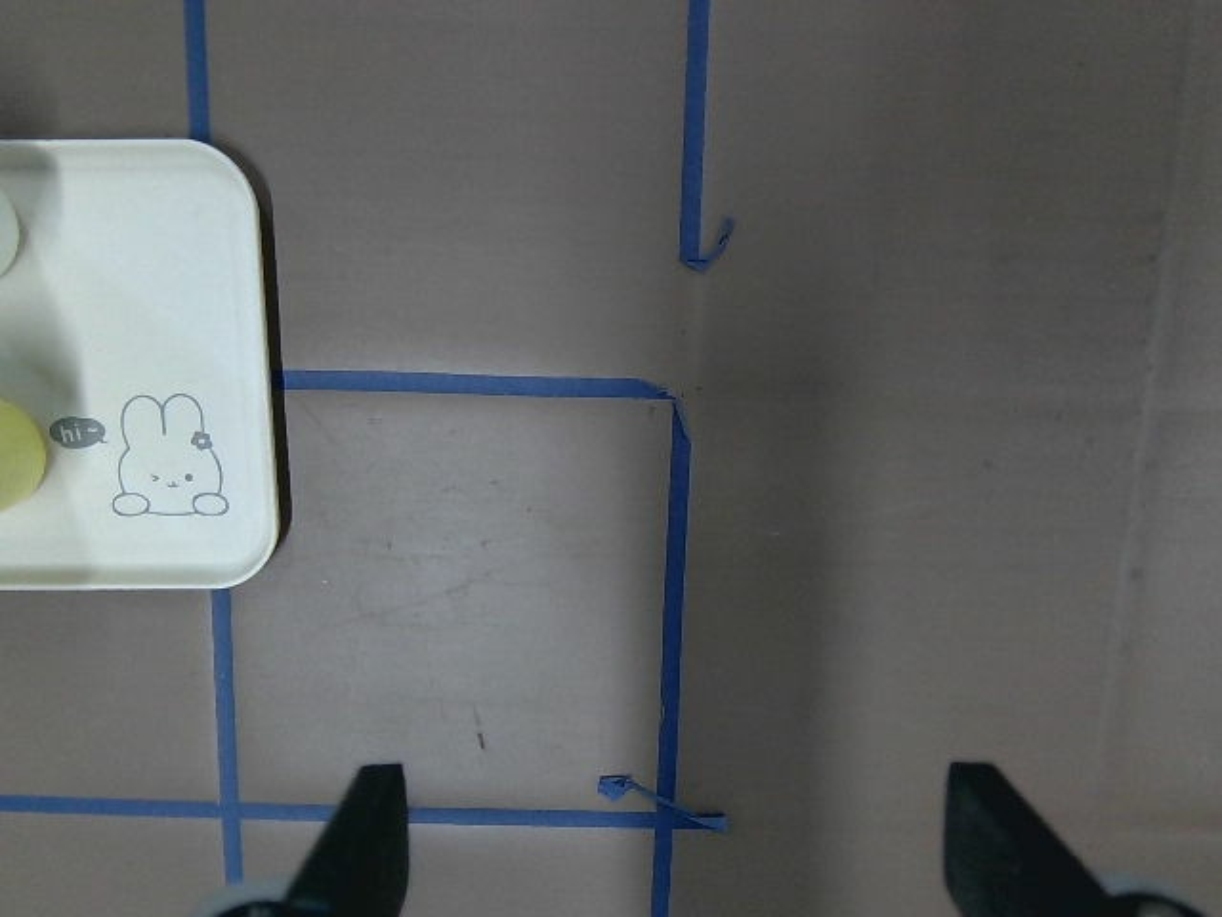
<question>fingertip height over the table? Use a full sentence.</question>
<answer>The fingertips are 30.5 cm off the table.</answer>
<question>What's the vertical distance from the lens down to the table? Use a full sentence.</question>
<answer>The camera is 45.3 cm above the table.</answer>
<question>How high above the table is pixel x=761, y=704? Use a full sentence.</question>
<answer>Relative to the table, the height of pixel x=761, y=704 is 0.0 cm.</answer>
